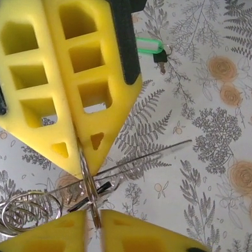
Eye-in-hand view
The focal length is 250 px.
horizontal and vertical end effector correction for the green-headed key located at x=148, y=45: 0.078 meters to the right, then 0.029 meters up
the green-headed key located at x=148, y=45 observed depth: 0.335 meters
